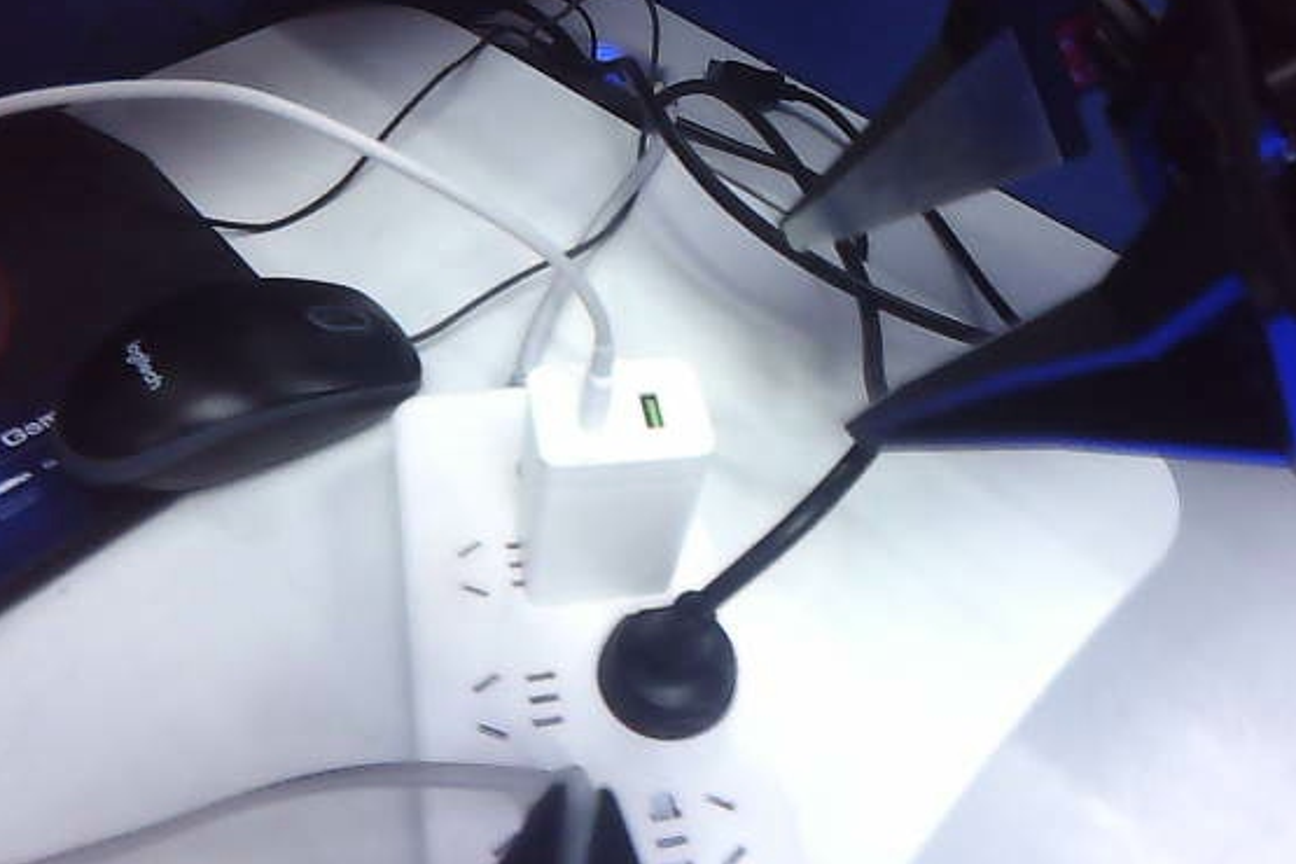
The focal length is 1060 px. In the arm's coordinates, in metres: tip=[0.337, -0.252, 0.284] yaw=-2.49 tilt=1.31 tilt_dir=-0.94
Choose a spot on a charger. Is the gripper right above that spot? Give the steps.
Charger: pixel (612, 463)
Going straight down, the gripper lands: below the image
Gap right in the image: about -0.001 m
Gap up in the image: about 0.130 m
Image right, in the arm's axes = (cos(yaw), sin(yaw)) = (cos(-2.49), sin(-2.49)) = (-0.795, -0.606)
Image up, in the arm's axes = (-sin(yaw), cos(yaw)) = (0.606, -0.795)
Move = gap right * image right + gap up * image up = -0.001 * (-0.795, -0.606) + 0.130 * (0.606, -0.795) = (0.080, -0.103) m
New position = tip + move = (0.337, -0.252) + (0.080, -0.103) = (0.417, -0.355) m
Length of the move = sqrt(0.080^2 + (-0.103)^2) = 0.130 m
Lined up (within 0.02 m)? 0.130 >= 0.02, so no
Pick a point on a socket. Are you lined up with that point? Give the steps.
Socket: pixel (442, 521)
Going straight down, the gripper lands: below the image
Gap right in the image: about -0.051 m
Gap up in the image: about 0.156 m
Image right, in the arm's axes = (cos(yaw), sin(yaw)) = (cos(-2.49), sin(-2.49)) = (-0.795, -0.606)
Image up, in the arm's axes = (-sin(yaw), cos(yaw)) = (0.606, -0.795)
Move = gap right * image right + gap up * image up = -0.051 * (-0.795, -0.606) + 0.156 * (0.606, -0.795) = (0.135, -0.093) m
New position = tip + move = (0.337, -0.252) + (0.135, -0.093) = (0.472, -0.345) m
Length of the move = sqrt(0.135^2 + (-0.093)^2) = 0.164 m
Lined up (within 0.02 m)? 0.164 >= 0.02, so no
